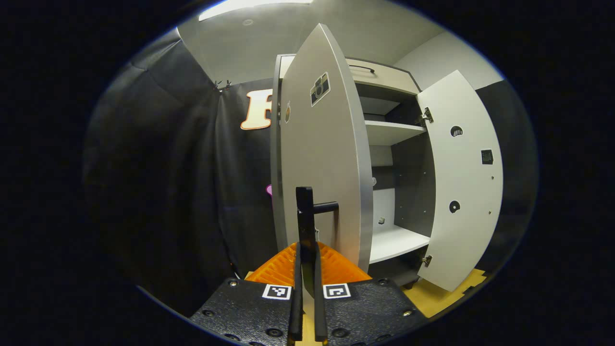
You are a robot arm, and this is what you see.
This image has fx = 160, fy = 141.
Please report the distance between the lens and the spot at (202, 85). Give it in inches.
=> 20.1 in
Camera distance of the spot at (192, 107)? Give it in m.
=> 0.482 m
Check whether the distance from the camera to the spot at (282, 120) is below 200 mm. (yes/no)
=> no
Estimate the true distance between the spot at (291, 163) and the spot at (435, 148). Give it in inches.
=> 17.6 in
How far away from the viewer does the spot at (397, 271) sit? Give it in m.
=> 0.488 m
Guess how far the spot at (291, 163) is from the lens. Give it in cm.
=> 26.6 cm
